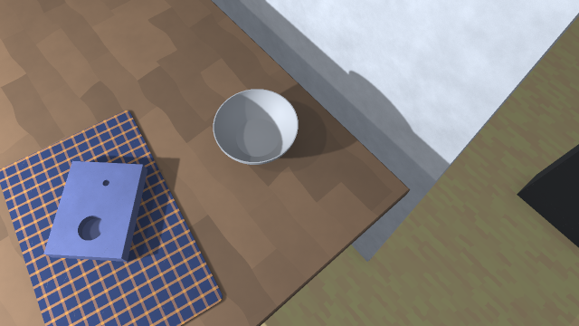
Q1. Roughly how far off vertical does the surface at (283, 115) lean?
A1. 39 degrees

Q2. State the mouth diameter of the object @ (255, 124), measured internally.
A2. 13.5 cm

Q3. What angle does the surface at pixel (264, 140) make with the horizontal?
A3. 0 degrees

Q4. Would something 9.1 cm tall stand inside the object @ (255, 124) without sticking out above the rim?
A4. no

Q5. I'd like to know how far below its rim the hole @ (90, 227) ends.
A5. 1.4 cm

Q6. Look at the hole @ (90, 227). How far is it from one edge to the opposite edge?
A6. 3.9 cm

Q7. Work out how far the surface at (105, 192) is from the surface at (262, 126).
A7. 27.5 cm

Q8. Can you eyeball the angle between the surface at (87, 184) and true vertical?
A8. 90 degrees

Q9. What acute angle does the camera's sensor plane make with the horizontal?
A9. 25 degrees

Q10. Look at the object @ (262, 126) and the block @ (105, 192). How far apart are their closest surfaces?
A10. 12.3 cm

